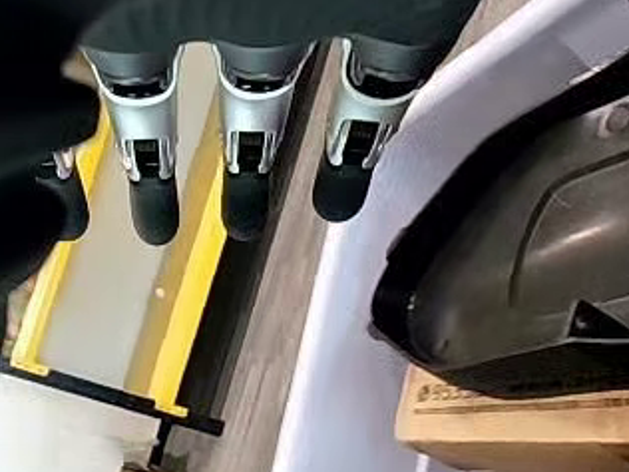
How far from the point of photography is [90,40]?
0.274ft

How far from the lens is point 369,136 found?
0.141 metres

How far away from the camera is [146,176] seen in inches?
6.29

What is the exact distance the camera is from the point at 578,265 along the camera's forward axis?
0.592 ft

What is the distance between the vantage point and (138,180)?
16.2 cm

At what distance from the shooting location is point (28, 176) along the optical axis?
2.41 inches

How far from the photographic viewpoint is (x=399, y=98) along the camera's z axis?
0.129 meters

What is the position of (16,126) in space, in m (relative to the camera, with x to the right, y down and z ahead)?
(-0.027, -0.010, 0.055)

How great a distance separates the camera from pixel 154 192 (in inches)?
6.57

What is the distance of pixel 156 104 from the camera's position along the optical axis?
0.458 feet
